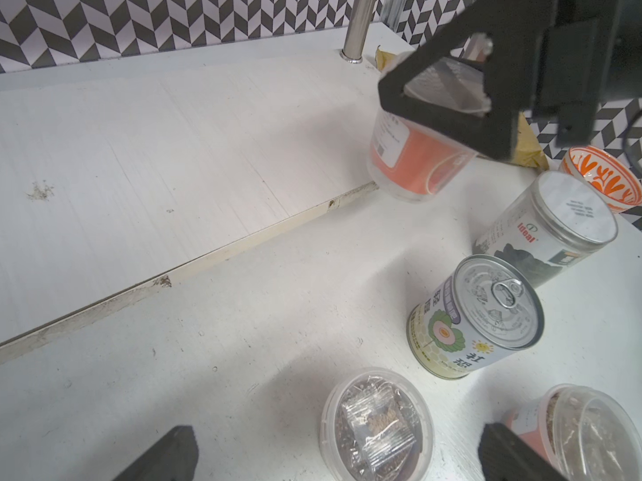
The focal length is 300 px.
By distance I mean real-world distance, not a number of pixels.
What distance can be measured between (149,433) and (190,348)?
0.187ft

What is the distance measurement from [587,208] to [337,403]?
29.1 cm

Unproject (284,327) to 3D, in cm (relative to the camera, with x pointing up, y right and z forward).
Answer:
(-7.2, -3.1, 25.5)

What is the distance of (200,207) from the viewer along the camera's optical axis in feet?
0.758

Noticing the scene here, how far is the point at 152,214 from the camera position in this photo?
0.218 meters

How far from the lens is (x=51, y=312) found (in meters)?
0.167

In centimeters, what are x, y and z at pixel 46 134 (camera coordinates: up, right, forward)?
(7.6, -21.3, 23.9)

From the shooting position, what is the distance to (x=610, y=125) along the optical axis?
1.657 feet

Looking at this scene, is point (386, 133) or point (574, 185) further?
point (574, 185)

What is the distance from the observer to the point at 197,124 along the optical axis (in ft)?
0.929

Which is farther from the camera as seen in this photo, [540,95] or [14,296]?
[14,296]

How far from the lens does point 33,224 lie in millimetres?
194

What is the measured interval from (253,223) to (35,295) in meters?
0.136

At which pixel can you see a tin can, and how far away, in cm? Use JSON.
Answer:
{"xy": [476, 319], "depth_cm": 20.8}

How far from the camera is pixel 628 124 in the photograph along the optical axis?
0.488 meters

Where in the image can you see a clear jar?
(549, 226)

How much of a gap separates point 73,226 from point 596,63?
0.288 metres

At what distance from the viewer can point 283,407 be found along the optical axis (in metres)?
0.220

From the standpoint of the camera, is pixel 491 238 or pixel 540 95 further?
pixel 491 238

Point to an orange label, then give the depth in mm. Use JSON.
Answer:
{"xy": [416, 153], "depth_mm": 209}
